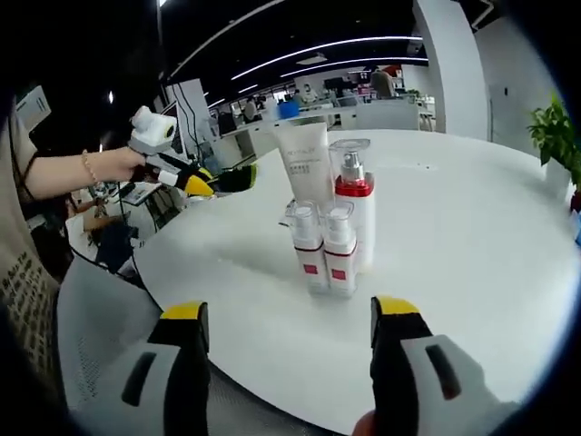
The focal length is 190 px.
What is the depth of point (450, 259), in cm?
19.7
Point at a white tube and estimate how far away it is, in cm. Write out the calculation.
Pixel: (304, 162)
Edge pixels: (285, 167), (330, 162)
Span in the image = √((330 - 285)² + (167 - 162)²) = 45 px
Physical span ≈ 5.0 cm
Distance = focal length · physical span / span in the image = 190 · 5.0 / 45 = 21.1 cm
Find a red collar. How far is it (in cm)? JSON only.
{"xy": [355, 188], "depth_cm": 17.3}
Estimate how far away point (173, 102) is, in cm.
49.9
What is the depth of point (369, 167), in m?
0.508
